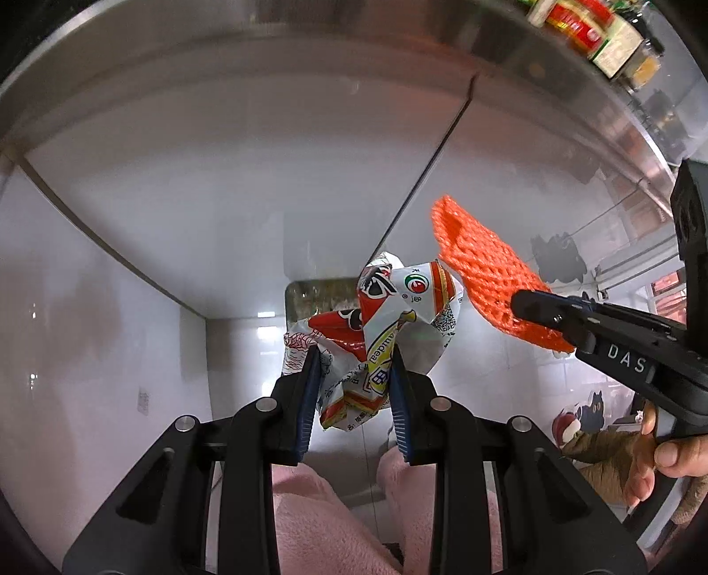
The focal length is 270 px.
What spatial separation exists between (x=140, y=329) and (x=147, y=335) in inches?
0.93

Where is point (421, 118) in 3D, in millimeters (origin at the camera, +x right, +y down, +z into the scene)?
(47, -117, 162)

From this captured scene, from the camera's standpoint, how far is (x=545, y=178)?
229mm

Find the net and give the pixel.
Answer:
(482, 283)

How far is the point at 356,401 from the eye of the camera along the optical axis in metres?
0.111

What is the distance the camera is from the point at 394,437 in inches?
27.69

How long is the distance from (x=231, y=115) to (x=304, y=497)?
56.6 centimetres

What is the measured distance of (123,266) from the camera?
0.913 feet

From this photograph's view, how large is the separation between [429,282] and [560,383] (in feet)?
4.257

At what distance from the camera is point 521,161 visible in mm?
205

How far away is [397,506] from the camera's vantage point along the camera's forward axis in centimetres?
39.9

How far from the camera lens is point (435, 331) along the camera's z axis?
0.380 feet

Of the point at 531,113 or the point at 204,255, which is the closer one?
the point at 531,113

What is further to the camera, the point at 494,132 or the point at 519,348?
the point at 519,348

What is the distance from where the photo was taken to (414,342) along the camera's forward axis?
0.116m

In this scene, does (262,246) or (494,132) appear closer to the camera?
(494,132)

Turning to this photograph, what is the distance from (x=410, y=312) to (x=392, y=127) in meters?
0.138

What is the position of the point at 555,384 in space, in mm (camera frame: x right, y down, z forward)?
(897, 443, 914)
